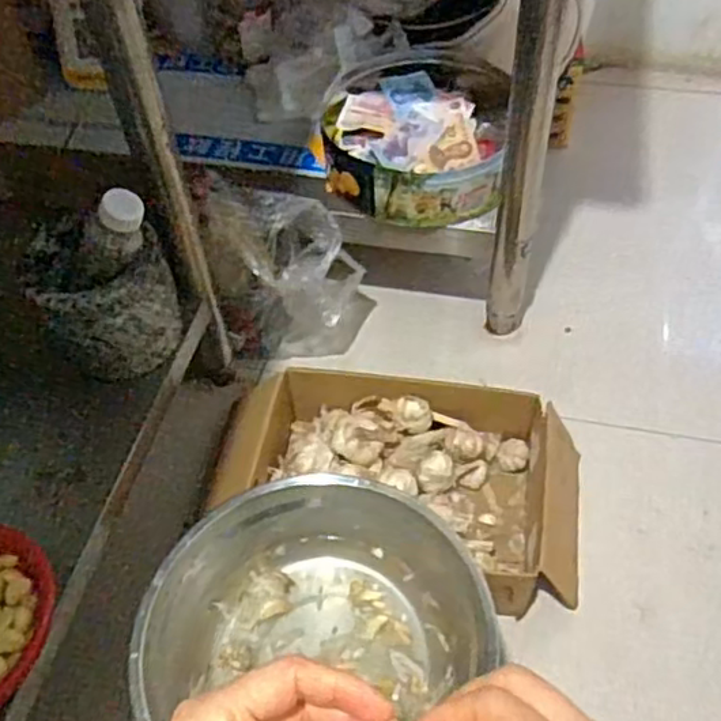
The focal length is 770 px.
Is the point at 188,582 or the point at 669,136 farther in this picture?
the point at 669,136

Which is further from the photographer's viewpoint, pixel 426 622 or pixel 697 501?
pixel 697 501

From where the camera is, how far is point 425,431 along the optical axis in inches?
36.97

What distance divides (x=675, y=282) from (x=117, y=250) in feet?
2.758

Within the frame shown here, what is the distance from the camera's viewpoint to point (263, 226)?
37.11 inches

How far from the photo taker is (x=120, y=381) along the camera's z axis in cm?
81.2

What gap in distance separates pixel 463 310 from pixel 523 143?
0.336 m

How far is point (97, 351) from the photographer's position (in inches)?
31.30

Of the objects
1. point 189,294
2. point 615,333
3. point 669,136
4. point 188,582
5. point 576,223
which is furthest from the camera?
point 669,136

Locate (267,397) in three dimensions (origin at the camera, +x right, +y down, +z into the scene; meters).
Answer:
(-0.112, 0.045, 0.927)

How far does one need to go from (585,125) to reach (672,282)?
0.396m

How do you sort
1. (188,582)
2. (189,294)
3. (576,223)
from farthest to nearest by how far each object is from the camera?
(576,223) > (189,294) > (188,582)

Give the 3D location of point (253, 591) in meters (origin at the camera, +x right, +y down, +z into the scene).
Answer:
(-0.087, 0.188, 0.628)

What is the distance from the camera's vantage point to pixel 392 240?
44.63 inches

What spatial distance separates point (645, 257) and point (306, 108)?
22.80 inches

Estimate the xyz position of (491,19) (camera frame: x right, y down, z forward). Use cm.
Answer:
(18.5, -48.0, 108.3)

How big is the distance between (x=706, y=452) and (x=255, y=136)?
770mm

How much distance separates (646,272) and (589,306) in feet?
0.430

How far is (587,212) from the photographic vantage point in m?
1.290

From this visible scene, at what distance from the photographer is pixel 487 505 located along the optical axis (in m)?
0.923

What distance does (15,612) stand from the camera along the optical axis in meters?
0.637

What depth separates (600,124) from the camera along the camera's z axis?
142.9 centimetres

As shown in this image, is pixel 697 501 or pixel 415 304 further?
pixel 415 304
